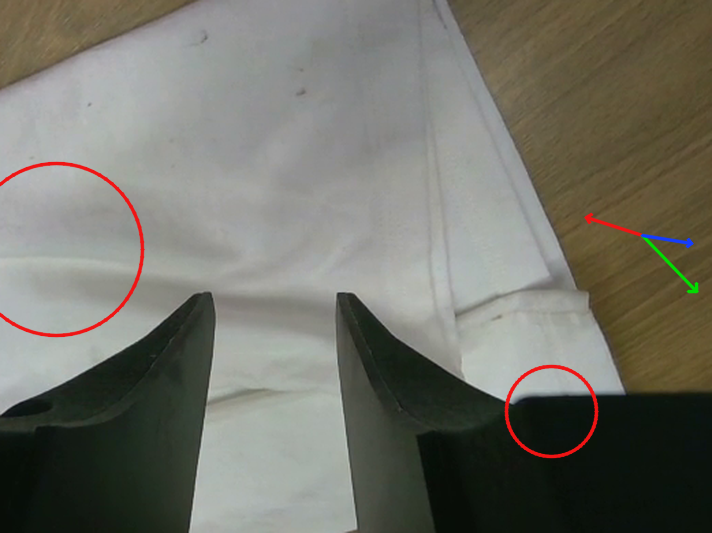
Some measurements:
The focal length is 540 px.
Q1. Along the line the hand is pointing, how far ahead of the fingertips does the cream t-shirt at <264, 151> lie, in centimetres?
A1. 6.2

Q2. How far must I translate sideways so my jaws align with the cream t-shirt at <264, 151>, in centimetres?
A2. 0.4 left

